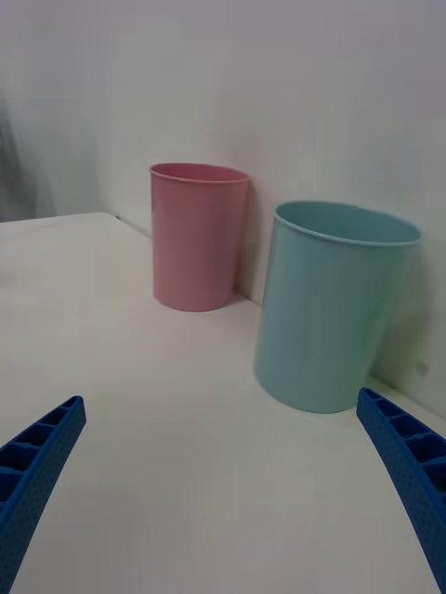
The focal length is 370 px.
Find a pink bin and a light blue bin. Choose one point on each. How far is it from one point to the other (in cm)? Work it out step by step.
Pink bin: pixel (195, 241), depth ~ 57.6 cm
Light blue bin: pixel (330, 316), depth ~ 38.0 cm
Offset across the image ~ 18.7 cm
Depth offset = 57.6 - 38.0 = 19.6 cm
Total distance = sqrt(offset across the image**2 + depth offset**2) = sqrt(18.7**2 + 19.6**2) = 27.1 cm
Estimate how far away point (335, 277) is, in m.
0.359
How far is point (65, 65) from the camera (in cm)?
100.4
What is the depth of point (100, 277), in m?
0.724
